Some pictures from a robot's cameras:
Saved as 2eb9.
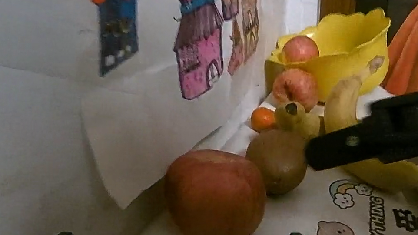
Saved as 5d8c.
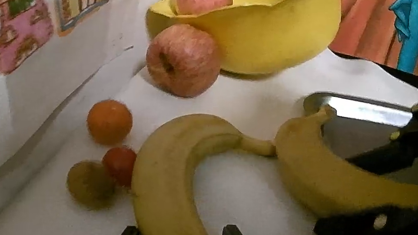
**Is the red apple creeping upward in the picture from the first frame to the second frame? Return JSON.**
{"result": "yes"}

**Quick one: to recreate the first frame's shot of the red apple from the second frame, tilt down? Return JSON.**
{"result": "no"}

